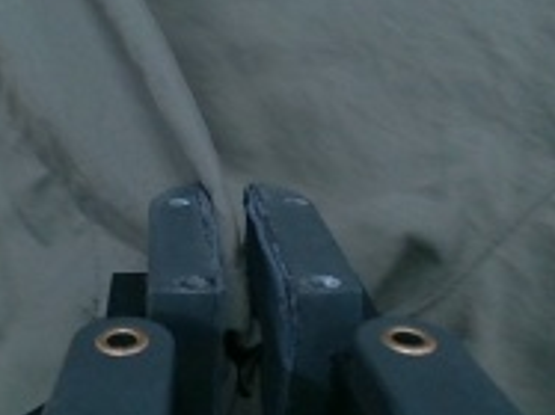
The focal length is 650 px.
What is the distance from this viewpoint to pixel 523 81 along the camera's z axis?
6.44 inches

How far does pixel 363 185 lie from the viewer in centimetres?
14.9

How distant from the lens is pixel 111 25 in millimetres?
173

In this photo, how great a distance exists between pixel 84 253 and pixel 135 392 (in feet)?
0.30

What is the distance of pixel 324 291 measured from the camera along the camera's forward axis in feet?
0.25

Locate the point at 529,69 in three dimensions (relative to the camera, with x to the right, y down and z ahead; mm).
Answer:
(59, -33, 166)

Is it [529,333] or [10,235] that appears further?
[10,235]

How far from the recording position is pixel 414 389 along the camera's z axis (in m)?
0.07

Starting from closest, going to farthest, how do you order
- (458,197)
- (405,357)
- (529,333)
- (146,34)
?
1. (405,357)
2. (529,333)
3. (458,197)
4. (146,34)

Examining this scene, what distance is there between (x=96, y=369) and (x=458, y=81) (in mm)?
131

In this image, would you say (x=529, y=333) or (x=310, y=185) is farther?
(x=310, y=185)

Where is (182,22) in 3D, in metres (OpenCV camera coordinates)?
(-0.027, -0.053, 0.181)

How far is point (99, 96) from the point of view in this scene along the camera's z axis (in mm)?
165

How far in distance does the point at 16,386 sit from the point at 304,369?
0.08 meters

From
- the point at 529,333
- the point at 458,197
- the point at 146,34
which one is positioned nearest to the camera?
the point at 529,333

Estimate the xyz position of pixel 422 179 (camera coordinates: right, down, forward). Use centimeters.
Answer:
(3.0, -0.6, 14.5)

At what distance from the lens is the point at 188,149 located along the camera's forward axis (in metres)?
0.15

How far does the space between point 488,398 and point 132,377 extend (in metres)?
0.03

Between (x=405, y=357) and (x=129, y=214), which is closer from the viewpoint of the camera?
(x=405, y=357)

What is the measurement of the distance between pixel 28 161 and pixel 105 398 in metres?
0.12

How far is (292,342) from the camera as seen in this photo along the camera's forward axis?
0.255ft

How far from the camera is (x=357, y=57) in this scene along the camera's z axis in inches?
6.87

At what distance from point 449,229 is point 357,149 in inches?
1.39
